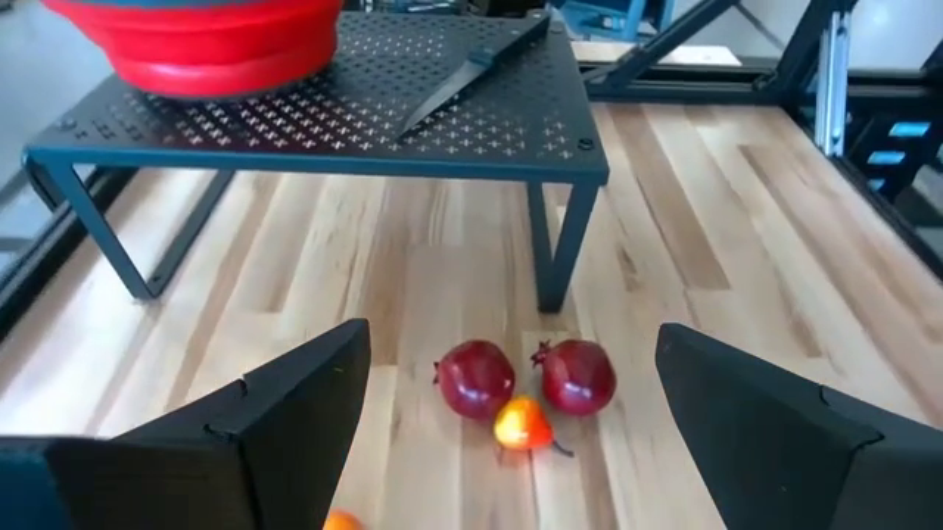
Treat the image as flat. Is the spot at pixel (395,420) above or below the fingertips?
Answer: below
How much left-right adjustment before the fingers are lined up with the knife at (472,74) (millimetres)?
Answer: left: 13
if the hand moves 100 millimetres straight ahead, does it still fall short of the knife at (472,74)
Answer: yes
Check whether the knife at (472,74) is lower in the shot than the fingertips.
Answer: no
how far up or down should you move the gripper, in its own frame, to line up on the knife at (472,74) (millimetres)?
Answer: up: 69
